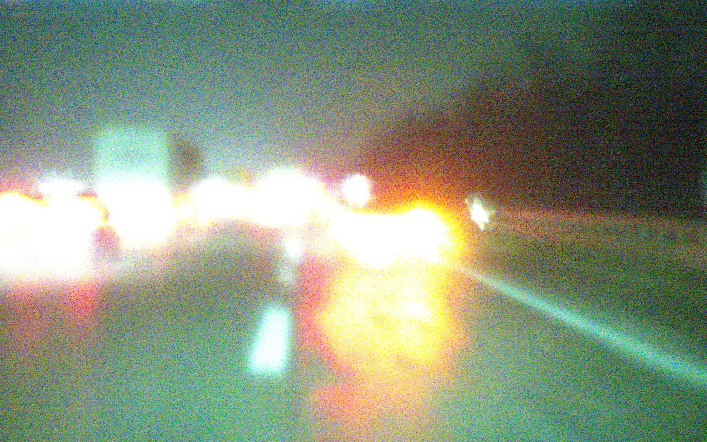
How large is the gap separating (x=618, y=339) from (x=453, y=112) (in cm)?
1033

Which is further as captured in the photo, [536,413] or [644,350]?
[644,350]

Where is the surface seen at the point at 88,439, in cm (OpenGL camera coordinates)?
(-168, -141, -806)

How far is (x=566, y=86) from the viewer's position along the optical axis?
946 inches

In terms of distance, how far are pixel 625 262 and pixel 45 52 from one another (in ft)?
38.3

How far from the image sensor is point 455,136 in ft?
78.5

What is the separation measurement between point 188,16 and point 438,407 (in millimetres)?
15541

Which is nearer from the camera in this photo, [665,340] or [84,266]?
[665,340]

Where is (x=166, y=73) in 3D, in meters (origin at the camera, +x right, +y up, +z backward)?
(-3.46, 2.67, -23.63)

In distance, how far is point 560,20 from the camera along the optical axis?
77.8 feet

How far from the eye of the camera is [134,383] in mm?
10415

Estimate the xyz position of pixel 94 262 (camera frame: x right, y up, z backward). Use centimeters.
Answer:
(-483, -86, -2374)

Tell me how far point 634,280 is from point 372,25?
689 cm

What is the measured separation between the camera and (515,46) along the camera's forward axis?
23747mm

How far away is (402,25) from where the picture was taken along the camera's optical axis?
23.7 meters

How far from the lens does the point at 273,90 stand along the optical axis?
941 inches

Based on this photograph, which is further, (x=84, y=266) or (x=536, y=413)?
(x=84, y=266)

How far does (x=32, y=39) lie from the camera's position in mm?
23684

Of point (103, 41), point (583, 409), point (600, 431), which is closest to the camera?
point (600, 431)

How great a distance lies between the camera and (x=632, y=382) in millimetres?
10694

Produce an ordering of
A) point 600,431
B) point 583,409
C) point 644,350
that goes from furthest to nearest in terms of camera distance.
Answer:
point 644,350, point 583,409, point 600,431

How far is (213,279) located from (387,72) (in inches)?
200

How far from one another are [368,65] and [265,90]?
201cm
